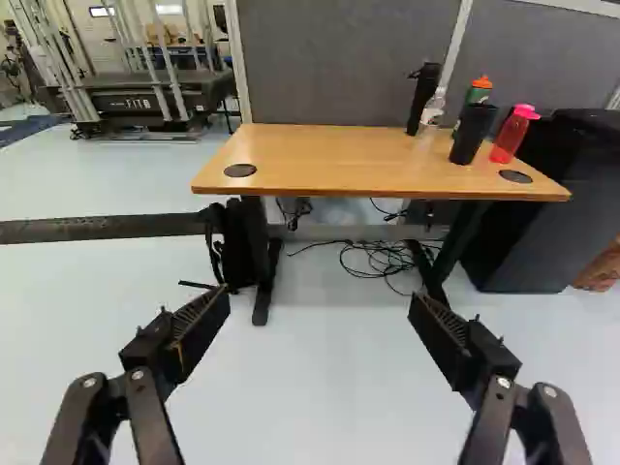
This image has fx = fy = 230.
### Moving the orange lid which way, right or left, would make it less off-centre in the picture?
left

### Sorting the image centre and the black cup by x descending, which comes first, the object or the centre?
the object

